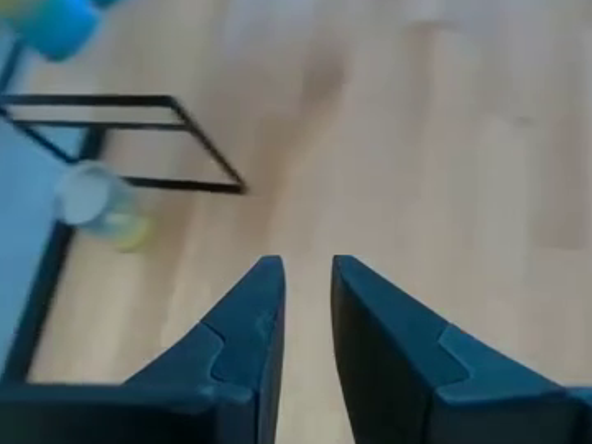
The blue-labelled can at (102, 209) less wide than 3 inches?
yep
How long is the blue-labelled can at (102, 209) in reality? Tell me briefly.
4.0 inches, roughly.
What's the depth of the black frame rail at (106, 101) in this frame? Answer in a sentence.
I'd estimate 17.5 inches.
